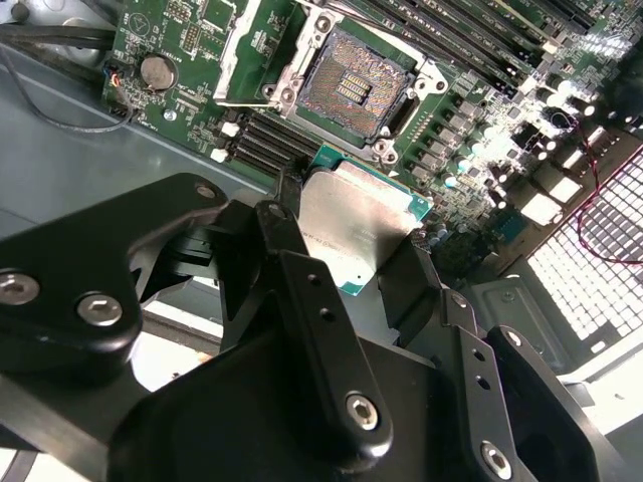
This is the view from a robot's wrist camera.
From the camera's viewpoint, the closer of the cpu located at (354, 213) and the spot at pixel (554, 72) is the cpu located at (354, 213).
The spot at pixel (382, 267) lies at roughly 157 millimeters from the camera.
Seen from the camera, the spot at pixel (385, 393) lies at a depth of 80 millimeters.
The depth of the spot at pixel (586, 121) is 257 millimeters.
